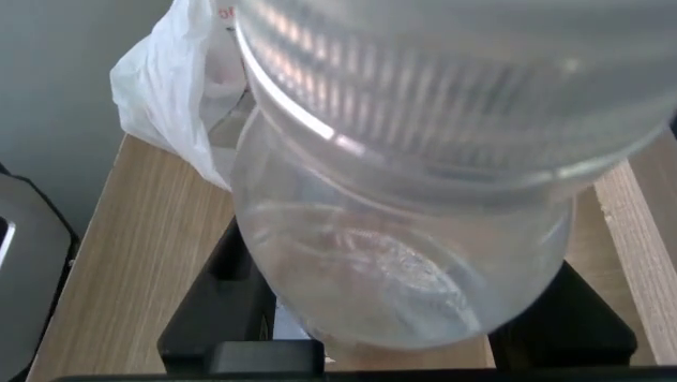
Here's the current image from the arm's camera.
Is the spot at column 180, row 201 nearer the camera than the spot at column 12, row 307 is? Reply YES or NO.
YES.
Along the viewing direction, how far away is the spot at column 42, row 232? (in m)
The spot at column 42, row 232 sits about 0.715 m away.
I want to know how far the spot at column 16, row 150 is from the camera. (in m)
Looks like 0.800 m.
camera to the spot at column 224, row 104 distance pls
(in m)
The camera is 0.377 m from the spot at column 224, row 104.
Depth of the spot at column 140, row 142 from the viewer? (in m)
Somewhere near 0.332 m.
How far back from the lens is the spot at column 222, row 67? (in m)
The spot at column 222, row 67 sits about 0.375 m away.
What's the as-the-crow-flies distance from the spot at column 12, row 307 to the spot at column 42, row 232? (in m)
~0.151 m
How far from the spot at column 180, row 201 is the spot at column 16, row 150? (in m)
About 0.764 m apart.
